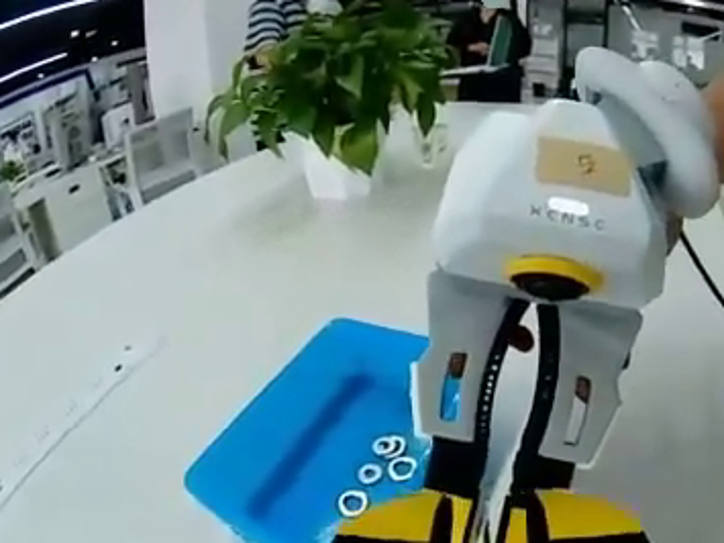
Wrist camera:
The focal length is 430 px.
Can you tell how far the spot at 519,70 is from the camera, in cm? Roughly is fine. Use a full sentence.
From where the picture was taken, the spot at 519,70 is about 181 centimeters away.
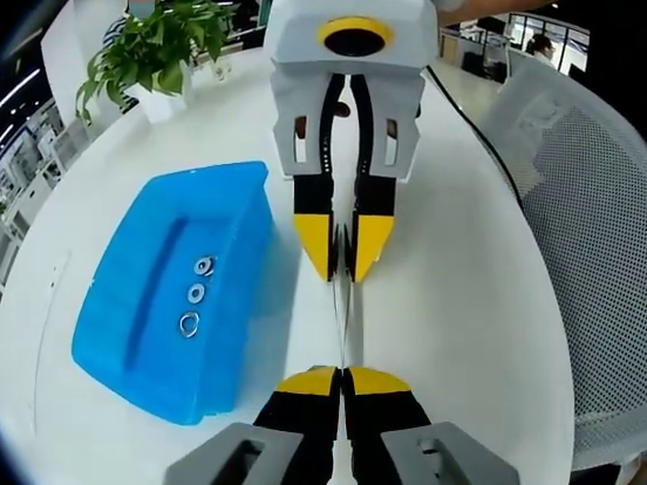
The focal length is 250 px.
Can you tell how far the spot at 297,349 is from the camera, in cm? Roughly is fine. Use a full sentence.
From where the picture was taken, the spot at 297,349 is about 14 centimeters away.
